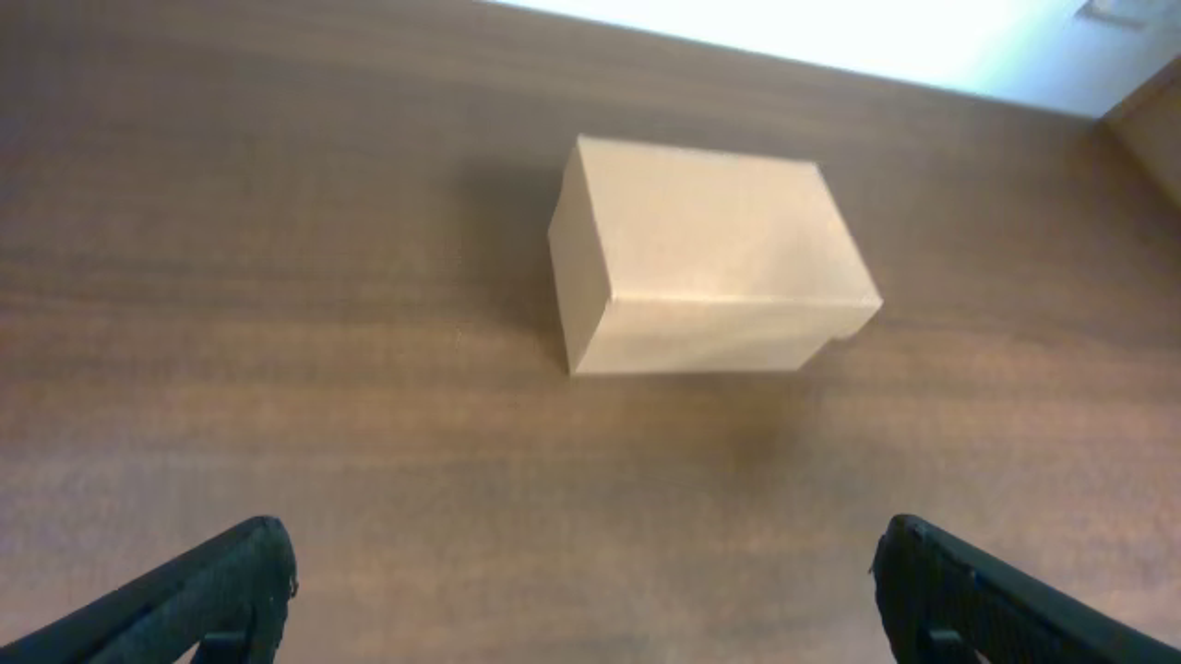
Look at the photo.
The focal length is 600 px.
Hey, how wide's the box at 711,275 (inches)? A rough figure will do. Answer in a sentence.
The estimated width of the box at 711,275 is 9in.
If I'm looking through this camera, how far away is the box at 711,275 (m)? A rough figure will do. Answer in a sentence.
The distance from the camera to the box at 711,275 is 0.37m.
